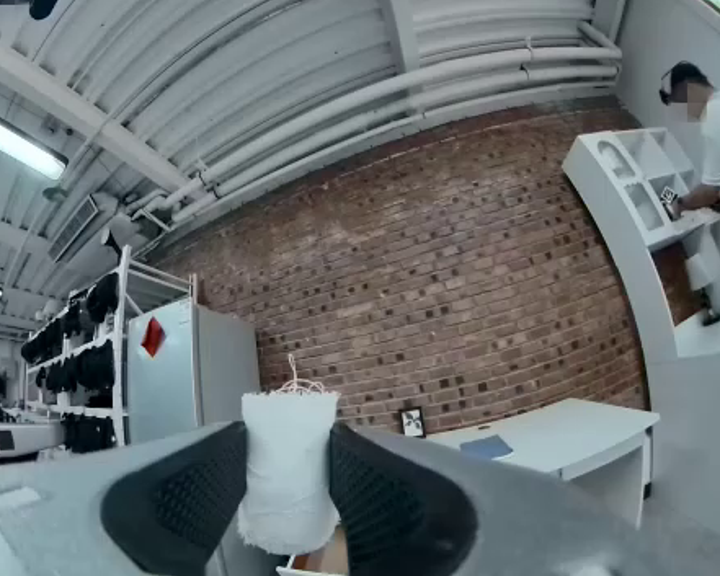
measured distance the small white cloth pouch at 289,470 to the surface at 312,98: 208 centimeters
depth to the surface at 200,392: 80 centimeters
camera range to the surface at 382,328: 132 centimeters
